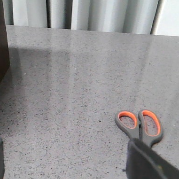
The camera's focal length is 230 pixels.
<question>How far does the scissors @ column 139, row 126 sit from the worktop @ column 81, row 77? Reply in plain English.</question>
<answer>The Euclidean distance from the worktop @ column 81, row 77 to the scissors @ column 139, row 126 measures 18.2 centimetres.</answer>
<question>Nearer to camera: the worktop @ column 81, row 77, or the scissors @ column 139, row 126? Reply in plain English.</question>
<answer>Between the worktop @ column 81, row 77 and the scissors @ column 139, row 126, the lens is nearest to the scissors.</answer>
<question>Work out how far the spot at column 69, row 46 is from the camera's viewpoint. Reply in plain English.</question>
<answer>Seen from the camera, the spot at column 69, row 46 lies at a depth of 64.5 centimetres.</answer>
